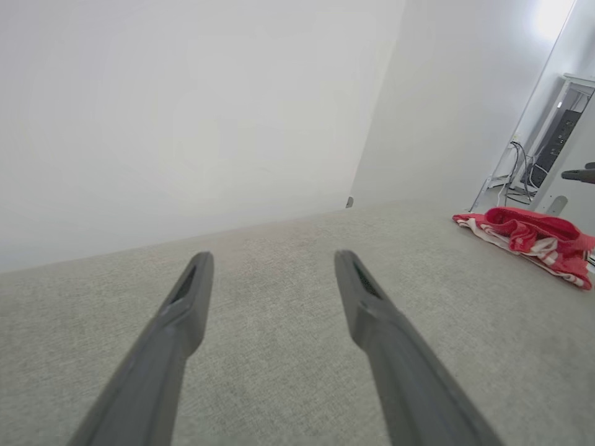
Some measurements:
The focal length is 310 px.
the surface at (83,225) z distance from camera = 37.2 cm
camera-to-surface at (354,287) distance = 8.1 cm
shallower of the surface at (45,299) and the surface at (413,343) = The surface at (413,343)
